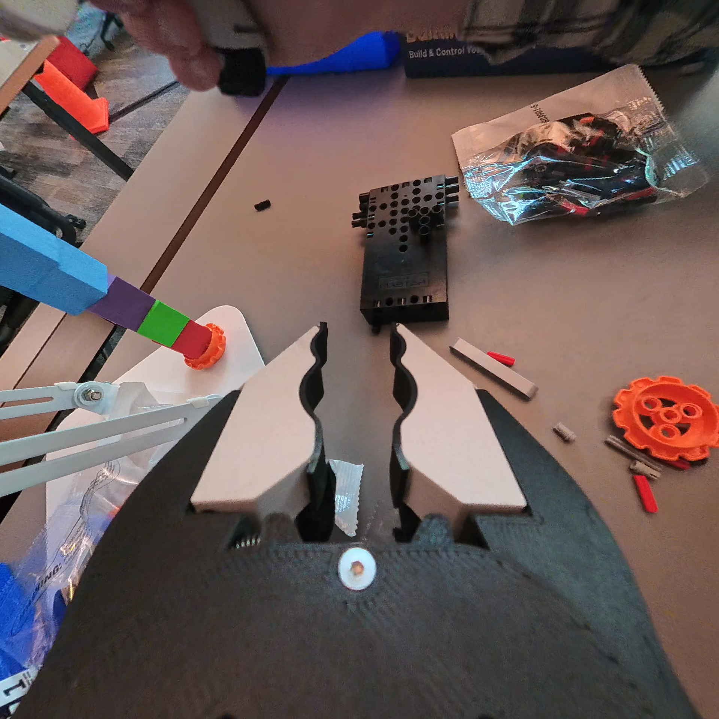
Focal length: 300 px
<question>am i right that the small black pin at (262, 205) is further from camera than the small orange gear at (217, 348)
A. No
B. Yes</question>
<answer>B</answer>
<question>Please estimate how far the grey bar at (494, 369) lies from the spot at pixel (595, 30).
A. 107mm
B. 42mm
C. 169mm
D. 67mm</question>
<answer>C</answer>
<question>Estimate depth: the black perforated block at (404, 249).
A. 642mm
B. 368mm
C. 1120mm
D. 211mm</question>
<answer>D</answer>
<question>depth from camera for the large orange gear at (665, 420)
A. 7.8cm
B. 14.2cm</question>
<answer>B</answer>
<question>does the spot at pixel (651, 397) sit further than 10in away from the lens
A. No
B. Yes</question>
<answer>A</answer>
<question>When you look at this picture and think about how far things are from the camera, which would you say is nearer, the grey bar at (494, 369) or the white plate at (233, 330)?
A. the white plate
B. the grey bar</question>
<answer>B</answer>
